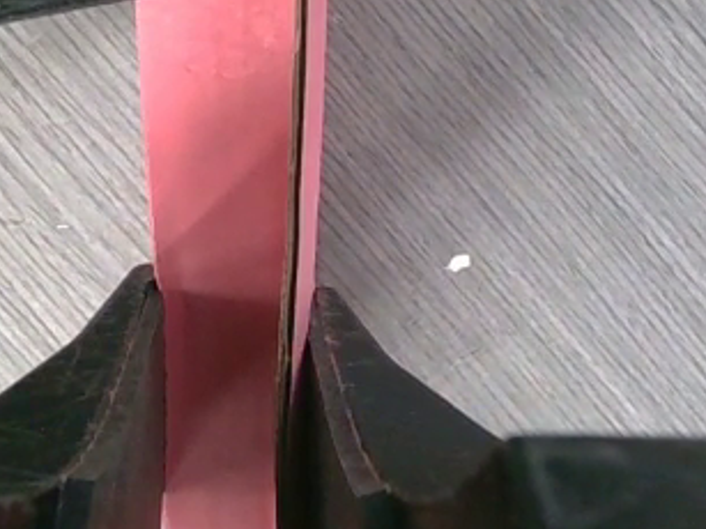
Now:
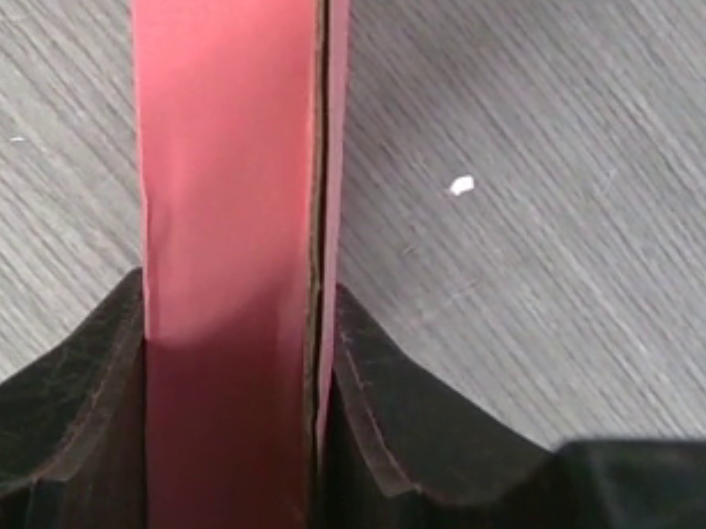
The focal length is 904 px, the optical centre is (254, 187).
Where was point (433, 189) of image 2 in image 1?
[433, 267]
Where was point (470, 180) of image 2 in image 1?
[466, 258]
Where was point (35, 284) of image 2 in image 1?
hidden
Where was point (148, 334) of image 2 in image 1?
on the gripper
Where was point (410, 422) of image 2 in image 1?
on the gripper
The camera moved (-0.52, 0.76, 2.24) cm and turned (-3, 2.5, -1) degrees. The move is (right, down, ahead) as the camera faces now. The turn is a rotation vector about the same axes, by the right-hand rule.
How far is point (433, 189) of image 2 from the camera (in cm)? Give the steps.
Same point in image 1: (433, 267)
Lens distortion: small
With the camera's turn undone = (433, 267) rotated by (3, -2.5, 1) degrees = (391, 222)
Parallax in x = 391 - 433 = -42 px
Pixels from centre = 391 - 254 = 137 px
Depth = (focal length * move right - pixels from centre * move ahead) / parallax = (904 * (-0.52) - 137 * 2.24) / (-42) = (-470.08 - 306.88) / (-42) = -776.96 / (-42) = 18.5 cm
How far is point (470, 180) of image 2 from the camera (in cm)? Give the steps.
Same point in image 1: (466, 258)
Lens distortion: small
With the camera's turn undone = (466, 258) rotated by (3, -2.5, 1) degrees = (423, 213)
Parallax in x = 423 - 470 = -47 px
Pixels from centre = 423 - 254 = 169 px
Depth = (focal length * move right - pixels from centre * move ahead) / parallax = (904 * (-0.52) - 169 * 2.24) / (-47) = (-470.08 - 378.56) / (-47) = -848.64 / (-47) = 18.1 cm
